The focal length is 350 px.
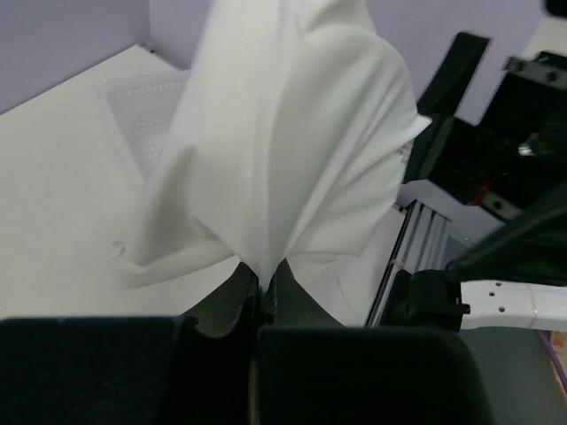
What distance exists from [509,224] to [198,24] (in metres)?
0.73

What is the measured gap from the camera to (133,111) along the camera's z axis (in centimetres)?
58.3

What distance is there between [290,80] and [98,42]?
2.379 ft

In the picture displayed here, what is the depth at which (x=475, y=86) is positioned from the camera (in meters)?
0.55

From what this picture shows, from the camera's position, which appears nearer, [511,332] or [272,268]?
[272,268]

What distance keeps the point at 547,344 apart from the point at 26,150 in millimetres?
981

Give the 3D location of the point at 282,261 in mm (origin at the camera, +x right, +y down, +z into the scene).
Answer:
(0, 17, 125)

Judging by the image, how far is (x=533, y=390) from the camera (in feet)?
1.99

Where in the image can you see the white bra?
[283, 150]

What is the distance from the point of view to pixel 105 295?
1.569ft

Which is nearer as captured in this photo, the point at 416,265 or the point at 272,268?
the point at 272,268

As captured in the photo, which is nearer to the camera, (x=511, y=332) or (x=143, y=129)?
(x=143, y=129)

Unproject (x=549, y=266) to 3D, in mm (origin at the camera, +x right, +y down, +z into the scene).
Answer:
(142, 27, 182)

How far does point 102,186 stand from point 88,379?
598mm

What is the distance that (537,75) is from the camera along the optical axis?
200mm

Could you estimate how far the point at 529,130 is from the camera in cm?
21.3

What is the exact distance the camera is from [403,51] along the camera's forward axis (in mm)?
562

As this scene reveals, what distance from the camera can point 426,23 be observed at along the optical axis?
1.709 feet
